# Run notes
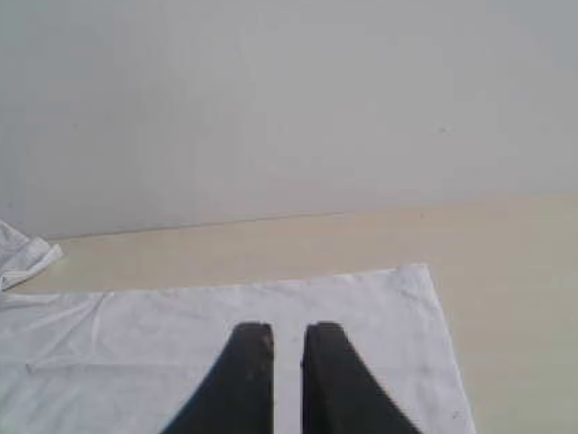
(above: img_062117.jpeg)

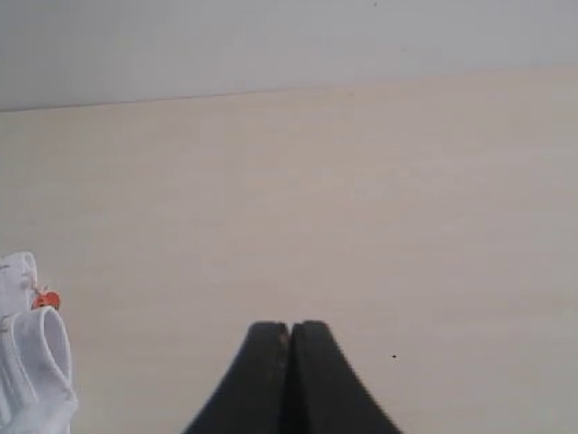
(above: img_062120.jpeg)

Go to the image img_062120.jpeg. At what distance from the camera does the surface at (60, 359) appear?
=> About 38.6 centimetres
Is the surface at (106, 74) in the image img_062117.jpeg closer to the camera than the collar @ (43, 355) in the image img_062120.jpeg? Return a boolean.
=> False
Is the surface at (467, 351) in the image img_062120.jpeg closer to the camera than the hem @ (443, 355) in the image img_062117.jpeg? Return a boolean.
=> True
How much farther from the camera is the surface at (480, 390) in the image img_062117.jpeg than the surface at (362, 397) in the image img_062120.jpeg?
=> 34.4 centimetres
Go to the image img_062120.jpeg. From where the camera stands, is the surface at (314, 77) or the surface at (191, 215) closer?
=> The surface at (191, 215)
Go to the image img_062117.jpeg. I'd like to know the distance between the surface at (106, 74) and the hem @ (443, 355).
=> About 38.1 centimetres
